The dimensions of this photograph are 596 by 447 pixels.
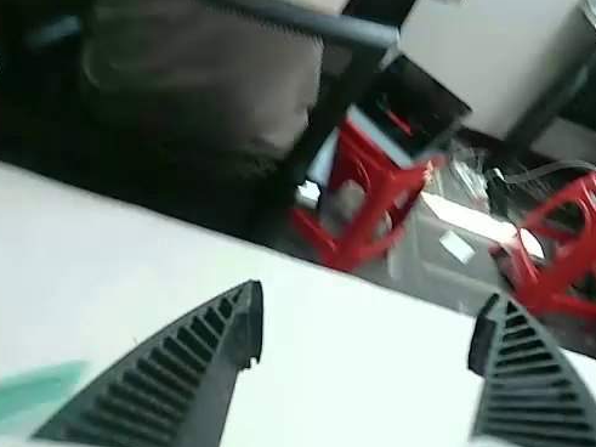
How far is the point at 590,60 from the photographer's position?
1660 mm

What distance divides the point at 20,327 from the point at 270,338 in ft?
0.66

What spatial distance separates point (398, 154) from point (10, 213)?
0.95 metres

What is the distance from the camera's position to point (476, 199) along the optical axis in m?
1.89

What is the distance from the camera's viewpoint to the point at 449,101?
3.987 feet

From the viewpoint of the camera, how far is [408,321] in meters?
0.56

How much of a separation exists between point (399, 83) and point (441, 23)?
636 mm

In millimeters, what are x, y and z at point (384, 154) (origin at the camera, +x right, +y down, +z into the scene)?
(199, -159, 1265)

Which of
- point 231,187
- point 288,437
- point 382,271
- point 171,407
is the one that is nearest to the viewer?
point 171,407

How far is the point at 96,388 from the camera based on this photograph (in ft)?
0.31

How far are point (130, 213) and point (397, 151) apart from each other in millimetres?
876

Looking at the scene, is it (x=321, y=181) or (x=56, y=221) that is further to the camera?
(x=321, y=181)

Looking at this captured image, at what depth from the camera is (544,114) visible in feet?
5.93

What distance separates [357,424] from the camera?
1.535 ft

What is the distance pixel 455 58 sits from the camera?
1.86 metres

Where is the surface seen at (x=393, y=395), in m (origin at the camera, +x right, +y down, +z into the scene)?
(0.086, 0.155, 0.502)

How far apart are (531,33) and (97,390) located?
6.466ft

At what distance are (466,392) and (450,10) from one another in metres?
1.52

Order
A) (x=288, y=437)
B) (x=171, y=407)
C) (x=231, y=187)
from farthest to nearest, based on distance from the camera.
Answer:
(x=231, y=187)
(x=288, y=437)
(x=171, y=407)

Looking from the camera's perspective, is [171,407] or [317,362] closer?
[171,407]

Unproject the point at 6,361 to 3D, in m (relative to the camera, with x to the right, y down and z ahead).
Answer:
(-0.207, 0.098, 0.388)

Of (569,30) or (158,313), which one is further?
(569,30)

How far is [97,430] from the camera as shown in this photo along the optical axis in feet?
0.28
